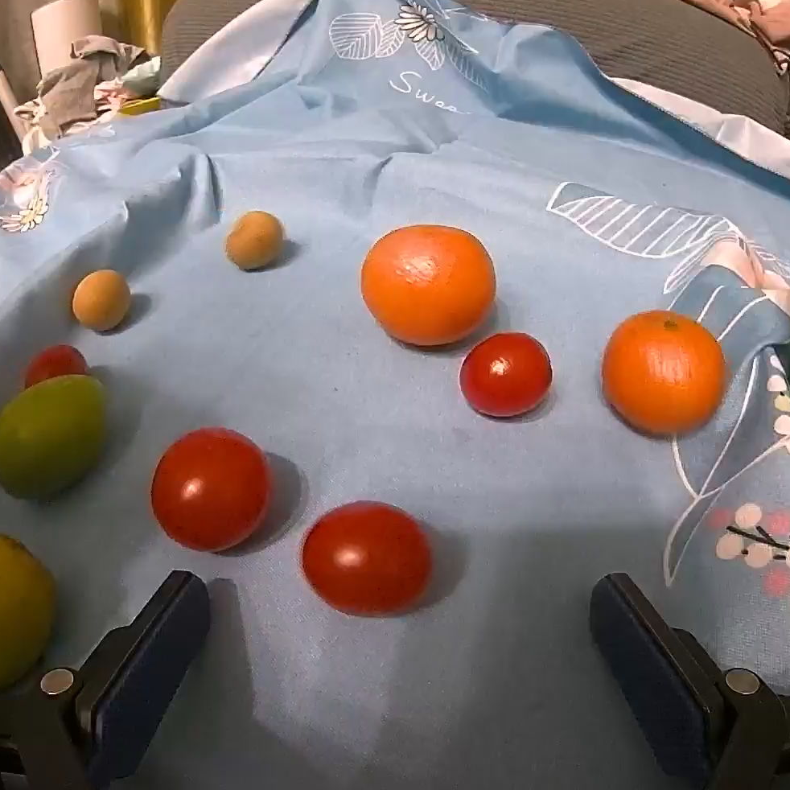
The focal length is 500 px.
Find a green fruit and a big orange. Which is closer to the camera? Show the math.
Green fruit: pixel (46, 438), depth ≈ 11.5 cm
Big orange: pixel (426, 279), depth ≈ 14.7 cm
Comparison: 11.5 < 14.7
Closer to the camera: green fruit
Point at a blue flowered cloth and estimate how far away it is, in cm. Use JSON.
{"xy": [448, 766], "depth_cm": 8.7}
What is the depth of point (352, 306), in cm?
18.9
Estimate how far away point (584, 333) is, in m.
0.18
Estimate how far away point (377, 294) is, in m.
0.15
